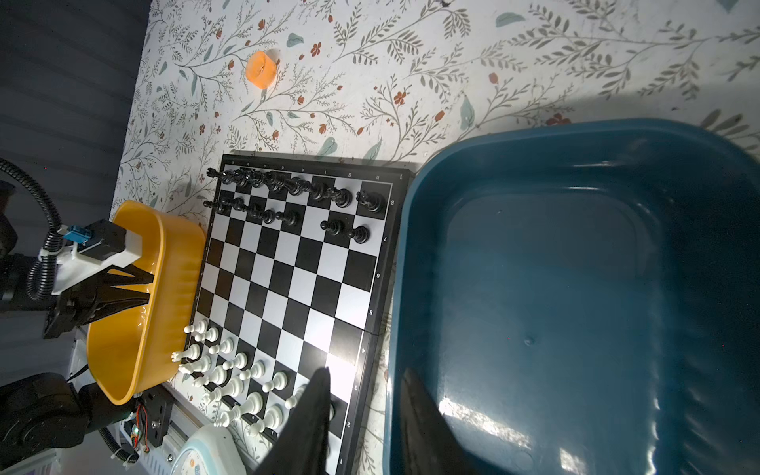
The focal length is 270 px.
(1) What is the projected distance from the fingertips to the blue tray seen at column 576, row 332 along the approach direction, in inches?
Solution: 2.7 inches.
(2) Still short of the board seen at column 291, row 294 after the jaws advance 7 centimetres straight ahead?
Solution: Yes.
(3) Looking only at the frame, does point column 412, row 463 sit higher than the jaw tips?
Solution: No.
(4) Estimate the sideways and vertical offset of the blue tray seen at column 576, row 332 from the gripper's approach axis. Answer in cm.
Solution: Right by 14.5 centimetres and down by 5.2 centimetres.
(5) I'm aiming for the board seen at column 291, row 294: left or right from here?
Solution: Left.
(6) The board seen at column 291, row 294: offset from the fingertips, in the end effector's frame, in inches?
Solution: Left by 3.1 inches, down by 3.9 inches and forward by 6.6 inches.
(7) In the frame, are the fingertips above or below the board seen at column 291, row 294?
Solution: Below.
